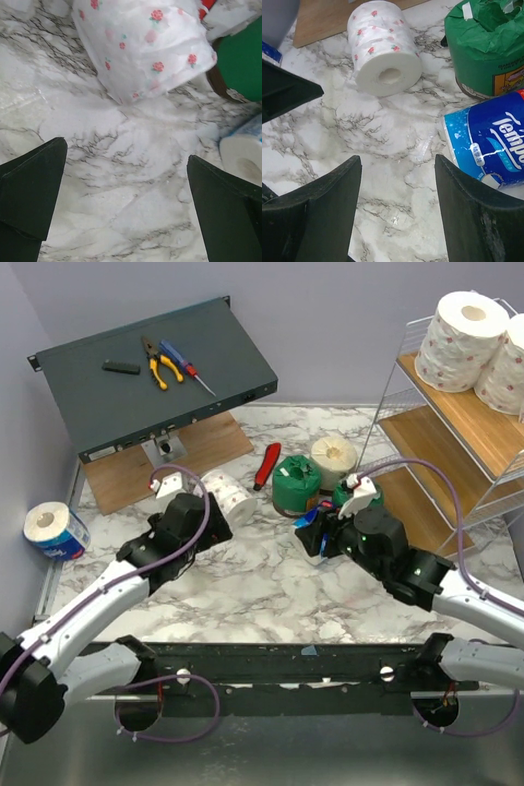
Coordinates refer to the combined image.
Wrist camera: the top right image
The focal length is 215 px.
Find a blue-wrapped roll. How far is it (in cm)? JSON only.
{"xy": [508, 139], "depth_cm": 21.3}
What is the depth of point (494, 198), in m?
0.074
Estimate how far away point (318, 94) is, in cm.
26.5
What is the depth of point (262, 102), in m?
0.213
